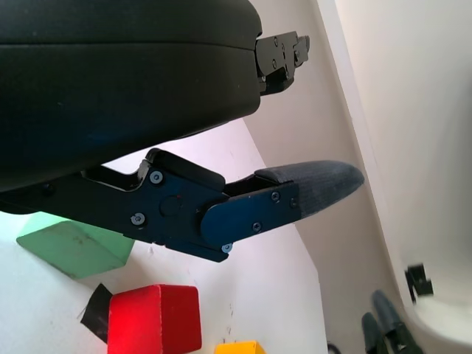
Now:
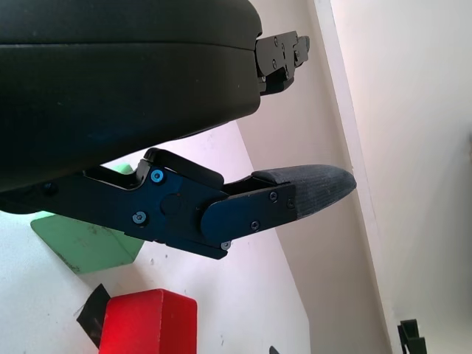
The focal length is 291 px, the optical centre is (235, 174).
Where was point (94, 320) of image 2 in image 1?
[99, 318]
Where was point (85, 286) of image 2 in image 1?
[84, 288]
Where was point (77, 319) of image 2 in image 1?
[81, 321]
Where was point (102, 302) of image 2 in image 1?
[105, 300]
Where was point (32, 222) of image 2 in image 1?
[18, 238]
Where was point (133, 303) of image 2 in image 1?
[134, 299]
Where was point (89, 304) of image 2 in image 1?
[91, 304]
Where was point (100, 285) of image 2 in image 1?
[100, 284]
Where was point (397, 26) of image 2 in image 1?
out of view
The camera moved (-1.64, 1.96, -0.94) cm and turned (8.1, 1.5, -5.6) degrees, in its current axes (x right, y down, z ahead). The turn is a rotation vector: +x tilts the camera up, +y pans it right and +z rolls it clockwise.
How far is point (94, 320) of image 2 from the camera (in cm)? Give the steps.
Match in image 1: (99, 318)
Lens distortion: small
Corrected for the turn = (99, 318) rotated by (-8.1, -1.5, 5.6) degrees = (61, 360)
Parallax in y = 360 - 320 = 40 px
Pixels from centre = 360 - 174 = 186 px
Depth = (focal length · move down - pixels from centre · move ahead) / parallax = (291 · 1.96 - 186 · (-0.94)) / 40 = (570.36 - (-174.84)) / 40 = 745.2 / 40 = 18.6 cm
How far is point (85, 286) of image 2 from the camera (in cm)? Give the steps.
Match in image 1: (84, 288)
Lens distortion: small
Corrected for the turn = (84, 288) rotated by (-8.1, -1.5, 5.6) degrees = (50, 323)
Parallax in y = 323 - 286 = 37 px
Pixels from centre = 323 - 174 = 149 px
Depth = (focal length · move down - pixels from centre · move ahead) / parallax = (291 · 1.96 - 149 · (-0.94)) / 37 = (570.36 - (-140.06)) / 37 = 710.42 / 37 = 19.2 cm
